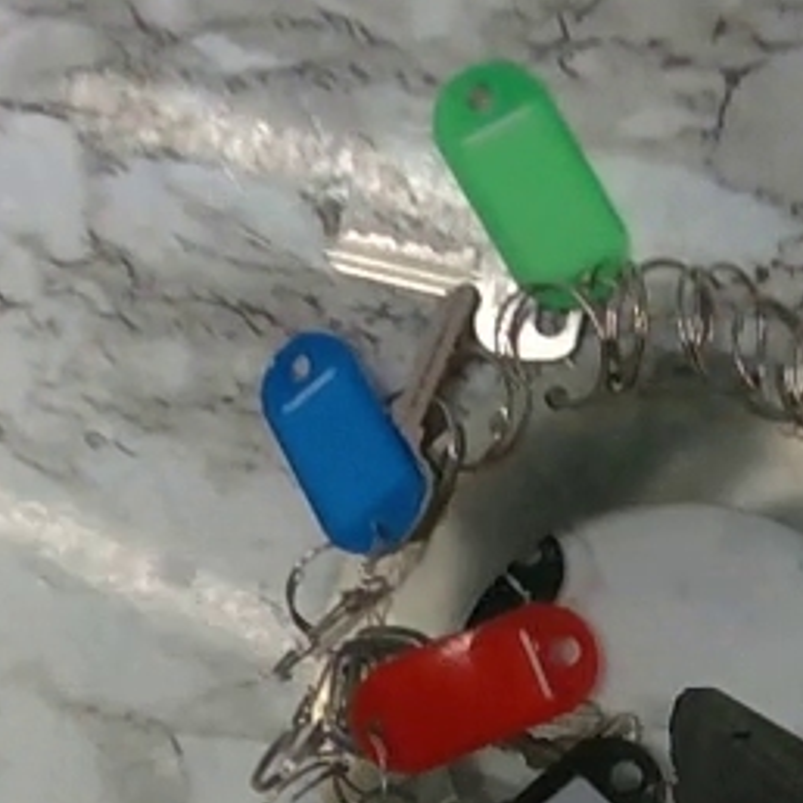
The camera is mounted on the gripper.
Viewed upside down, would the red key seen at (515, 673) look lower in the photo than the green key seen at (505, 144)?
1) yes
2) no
2) no

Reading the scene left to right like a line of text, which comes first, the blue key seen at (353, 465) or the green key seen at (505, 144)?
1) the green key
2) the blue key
2) the blue key

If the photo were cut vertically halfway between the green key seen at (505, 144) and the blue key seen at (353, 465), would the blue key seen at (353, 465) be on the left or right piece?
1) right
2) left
2) left

